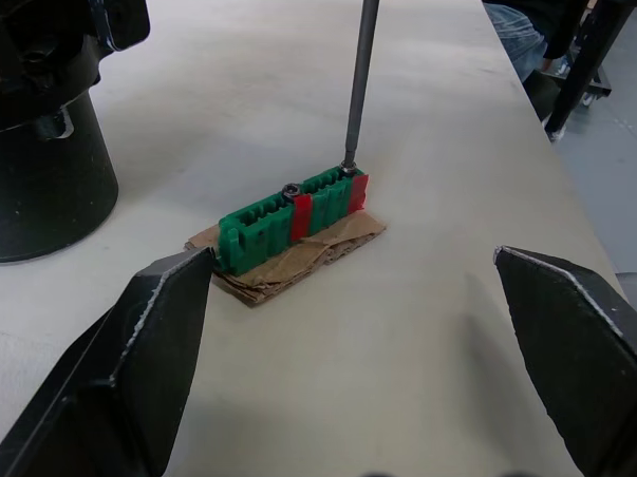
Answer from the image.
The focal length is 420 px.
If I'm looking through this camera, how far away is the spot at pixel (201, 405)?
3.4in.
The spot at pixel (200, 72) and the small green-and-red block at (293, 215): distance?
4.7in.
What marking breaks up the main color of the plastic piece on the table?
Red vertical bands
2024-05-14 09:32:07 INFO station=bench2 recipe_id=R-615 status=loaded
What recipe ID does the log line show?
The log line shows recipe ID R-615.
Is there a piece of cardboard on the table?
Yes, there is.
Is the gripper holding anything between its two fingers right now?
No, the gripper's fingers are open and not grasping anything.
What's the camera's distance to the spot at pixel (145, 296)?
2.7in.
